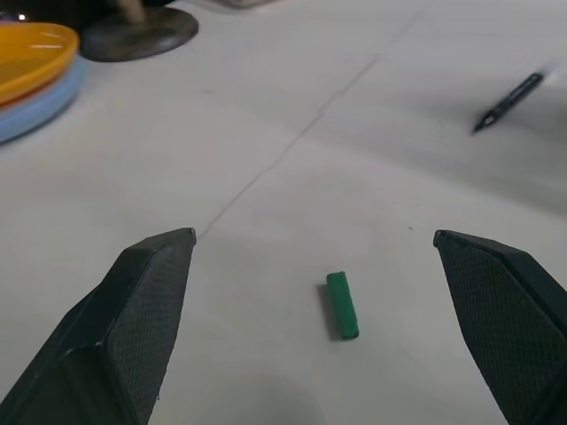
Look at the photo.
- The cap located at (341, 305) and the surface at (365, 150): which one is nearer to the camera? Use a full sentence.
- Weighing the cap located at (341, 305) against the surface at (365, 150) for camera distance, the nearer is the cap located at (341, 305).
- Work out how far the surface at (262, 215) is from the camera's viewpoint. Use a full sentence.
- The z-distance from the camera to the surface at (262, 215) is 23.2 cm.
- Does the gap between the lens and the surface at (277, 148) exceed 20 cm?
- Yes.
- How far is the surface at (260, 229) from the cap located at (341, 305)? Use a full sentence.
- The distance from the surface at (260, 229) to the cap located at (341, 305) is 7.4 cm.
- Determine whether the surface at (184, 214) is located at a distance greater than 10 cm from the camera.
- Yes.
